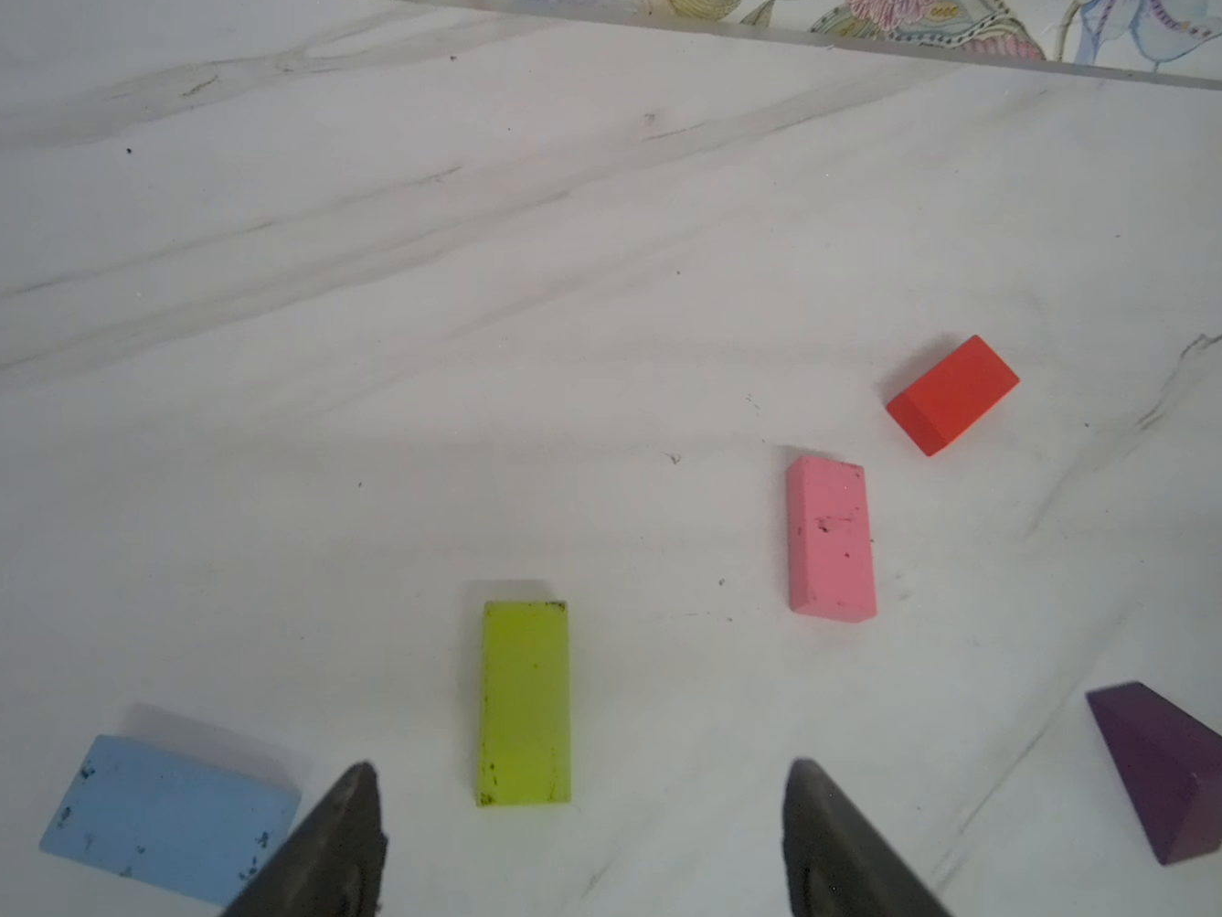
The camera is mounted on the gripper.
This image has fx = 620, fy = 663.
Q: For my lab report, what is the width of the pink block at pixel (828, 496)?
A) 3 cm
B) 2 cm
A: A)
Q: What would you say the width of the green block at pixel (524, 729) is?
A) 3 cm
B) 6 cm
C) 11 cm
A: A)
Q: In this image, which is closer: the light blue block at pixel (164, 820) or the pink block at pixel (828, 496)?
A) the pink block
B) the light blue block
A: B)
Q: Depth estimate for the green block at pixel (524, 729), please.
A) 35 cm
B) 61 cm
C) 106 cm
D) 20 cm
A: D)
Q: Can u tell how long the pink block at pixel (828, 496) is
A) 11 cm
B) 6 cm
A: B)
